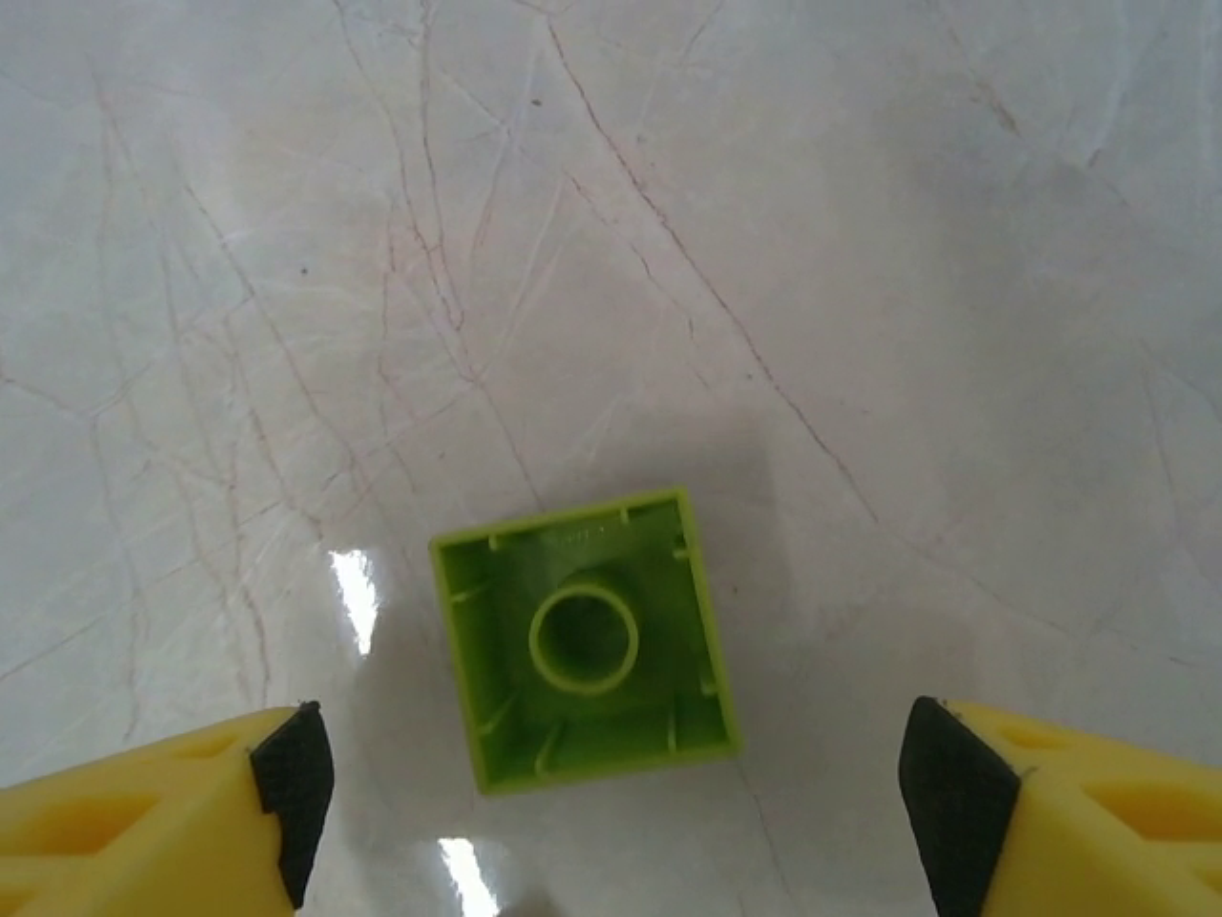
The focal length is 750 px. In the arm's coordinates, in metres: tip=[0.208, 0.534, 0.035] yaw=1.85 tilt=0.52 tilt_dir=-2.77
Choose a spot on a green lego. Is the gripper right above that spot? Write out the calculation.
Green lego: at (596, 688)
Where the gripper would land: (614, 744)
Gap right in the picture ~ -0.002 m
Gap up in the picture ~ 0.008 m
Picture right, in the arm's axes = (cos(yaw), sin(yaw)) = (cos(1.85), sin(1.85)) = (-0.276, 0.961)
Picture up, in the arm's axes = (-sin(yaw), cos(yaw)) = (-0.961, -0.276)
Move = gap right * picture right + gap up * picture up = -0.002 * (-0.276, 0.961) + 0.008 * (-0.961, -0.276) = (-0.007, -0.004) m
Goal = tip + move = (0.208, 0.534) + (-0.007, -0.004) = (0.201, 0.530) m
Length of the move = sqrt((-0.007)**2 + (-0.004)**2) = 0.008 m
Lined up (within 0.02 m)? 0.008 < 0.02, so yes
